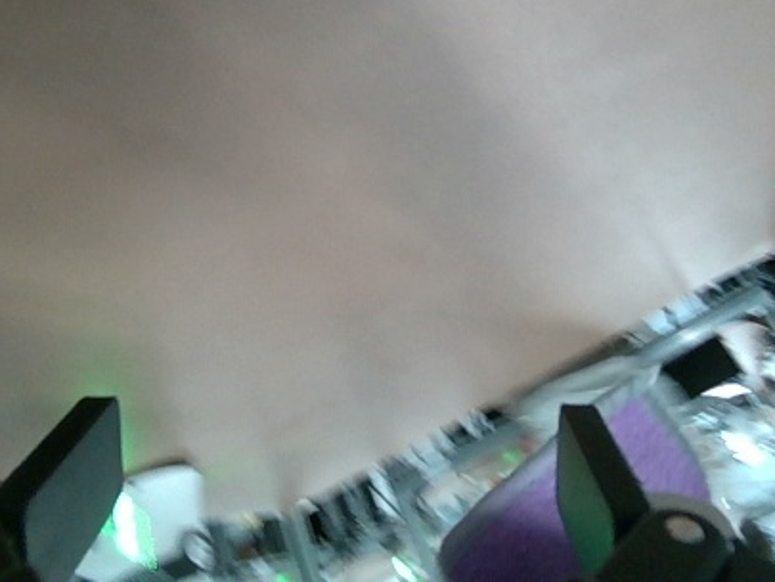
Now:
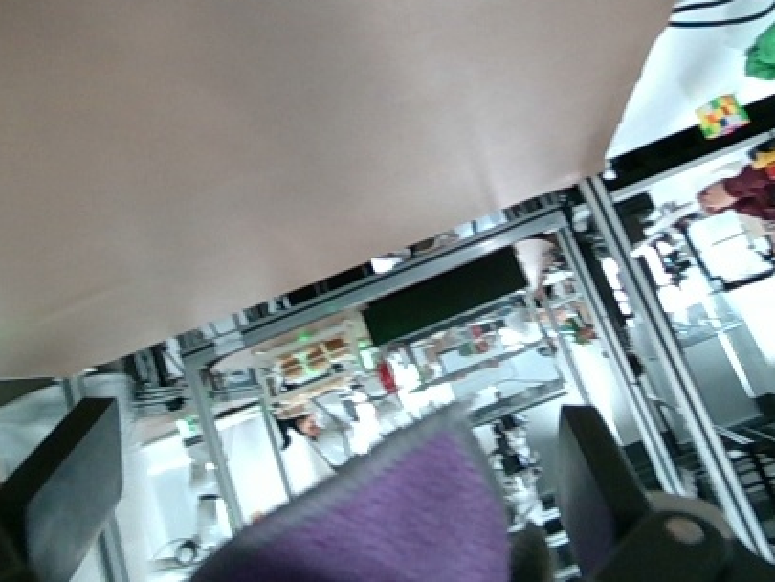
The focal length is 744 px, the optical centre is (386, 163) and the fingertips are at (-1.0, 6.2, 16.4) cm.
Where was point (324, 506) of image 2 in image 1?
[547, 469]
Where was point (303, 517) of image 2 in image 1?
[531, 480]
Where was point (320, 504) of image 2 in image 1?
[544, 466]
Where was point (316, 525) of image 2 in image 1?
[540, 489]
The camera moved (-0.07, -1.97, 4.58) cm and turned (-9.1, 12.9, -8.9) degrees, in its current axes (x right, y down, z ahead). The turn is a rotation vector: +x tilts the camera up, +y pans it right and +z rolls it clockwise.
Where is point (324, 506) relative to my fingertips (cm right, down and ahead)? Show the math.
In image 1: (547, 469)
Lens distortion: small
With the camera's turn undone = (547, 469) rotated by (9.1, -12.9, 8.9) degrees = (337, 342)
Disparity in y = 342 - 506 = -164 px
Pixels from centre = 342 - 163 = 179 px
Depth = (focal length * move down - pixels from centre * move ahead) / disparity = (744 * (-1.97) - 179 * 4.58) / (-164) = (-1465.68 - 819.82) / (-164) = -2285.5 / (-164) = 13.9 cm
Right of the camera = (x - centre x) * depth / focal length = (324 - 386) * 13.9 / 744 = -1.2 cm
Down from the camera = (y - centre y) * depth / focal length = (506 - 163) * 13.9 / 744 = 6.4 cm
Offset = (right, down, depth) - fingertips = (-1.2, 6.4, 13.9) - (-1.0, 6.2, 16.4) = (-0.2, 0.2, -2.5) cm
Between the fingers? yes
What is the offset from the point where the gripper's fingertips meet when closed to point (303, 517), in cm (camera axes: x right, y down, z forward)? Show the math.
In image 1: (531, 480)
Lens distortion: small
With the camera's turn undone = (531, 480) rotated by (9.1, -12.9, 8.9) degrees = (320, 350)
Disparity in y = 350 - 517 = -167 px
Pixels from centre = 350 - 163 = 187 px
Depth = (focal length * move down - pixels from centre * move ahead) / disparity = (744 * (-1.97) - 187 * 4.58) / (-167) = (-1465.68 - 856.46) / (-167) = -2322.14 / (-167) = 13.9 cm
Right of the camera = (x - centre x) * depth / focal length = (303 - 386) * 13.9 / 744 = -1.6 cm
Down from the camera = (y - centre y) * depth / focal length = (517 - 163) * 13.9 / 744 = 6.6 cm
Offset = (right, down, depth) - fingertips = (-1.6, 6.6, 13.9) - (-1.0, 6.2, 16.4) = (-0.6, 0.4, -2.5) cm
Between the fingers? yes
